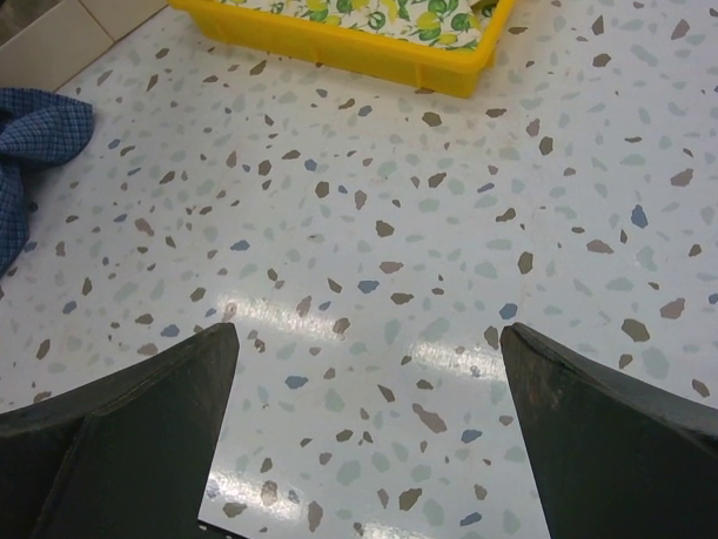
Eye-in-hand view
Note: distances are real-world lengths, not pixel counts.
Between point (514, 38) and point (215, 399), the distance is 49 centimeters.
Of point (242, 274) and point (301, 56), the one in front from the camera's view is point (242, 274).
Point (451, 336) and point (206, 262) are 24 centimeters apart.
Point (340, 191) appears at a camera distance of 45 centimeters.
